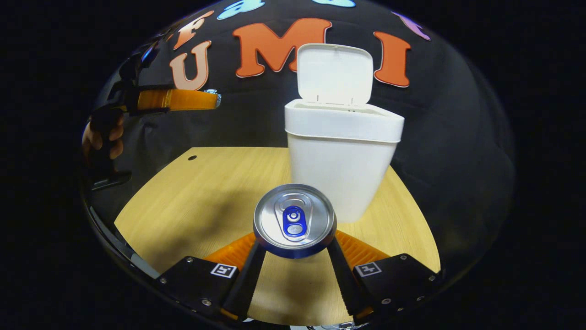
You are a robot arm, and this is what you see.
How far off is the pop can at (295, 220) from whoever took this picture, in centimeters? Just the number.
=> 9.4
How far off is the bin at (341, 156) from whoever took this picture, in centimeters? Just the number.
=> 20.2
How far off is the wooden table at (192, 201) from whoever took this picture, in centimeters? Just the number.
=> 36.4
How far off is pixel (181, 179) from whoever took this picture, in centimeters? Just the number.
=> 45.1
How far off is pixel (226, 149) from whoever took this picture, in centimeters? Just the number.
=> 65.9
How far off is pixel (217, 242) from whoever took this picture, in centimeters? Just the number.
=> 26.3
